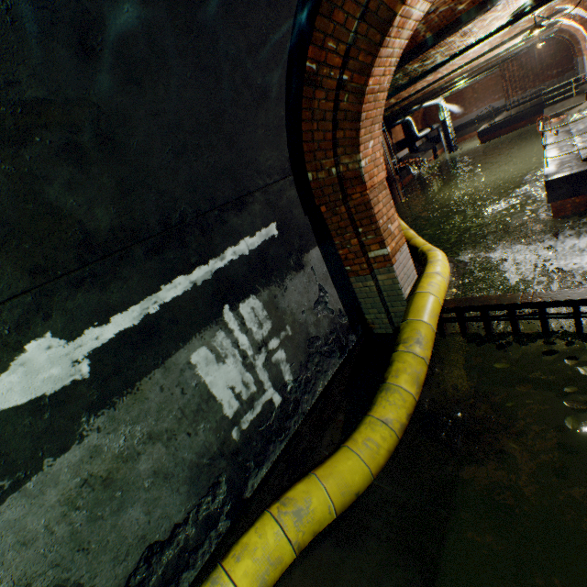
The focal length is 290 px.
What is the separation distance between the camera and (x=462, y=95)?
121 ft

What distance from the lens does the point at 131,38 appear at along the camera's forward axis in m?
1.75

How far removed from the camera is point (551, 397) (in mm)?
3160

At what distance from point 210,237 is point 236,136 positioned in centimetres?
98

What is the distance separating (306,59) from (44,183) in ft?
9.25

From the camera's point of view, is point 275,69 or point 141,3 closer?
point 141,3

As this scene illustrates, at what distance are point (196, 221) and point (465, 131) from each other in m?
45.2

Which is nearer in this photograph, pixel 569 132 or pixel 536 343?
pixel 536 343

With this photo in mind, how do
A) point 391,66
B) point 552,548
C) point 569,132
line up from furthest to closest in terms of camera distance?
1. point 569,132
2. point 391,66
3. point 552,548

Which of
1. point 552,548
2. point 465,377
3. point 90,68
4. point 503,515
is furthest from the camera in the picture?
point 465,377

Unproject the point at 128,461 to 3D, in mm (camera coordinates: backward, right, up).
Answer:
(-2137, -1199, -1225)

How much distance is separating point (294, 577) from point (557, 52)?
38430mm

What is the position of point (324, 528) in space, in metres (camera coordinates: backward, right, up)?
(-2.72, 0.28, -2.18)

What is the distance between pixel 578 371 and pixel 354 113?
3827mm

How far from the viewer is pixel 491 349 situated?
4098 millimetres

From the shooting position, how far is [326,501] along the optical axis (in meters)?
2.59

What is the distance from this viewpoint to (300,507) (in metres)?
2.53

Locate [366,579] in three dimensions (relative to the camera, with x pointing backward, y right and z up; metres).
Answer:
(-2.37, 0.59, -2.30)

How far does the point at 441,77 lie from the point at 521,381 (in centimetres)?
1637

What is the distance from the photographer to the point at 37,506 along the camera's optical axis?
69.5 inches

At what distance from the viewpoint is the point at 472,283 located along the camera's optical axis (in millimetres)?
5488

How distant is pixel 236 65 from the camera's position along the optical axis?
244 cm

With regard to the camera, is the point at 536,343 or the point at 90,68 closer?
the point at 90,68
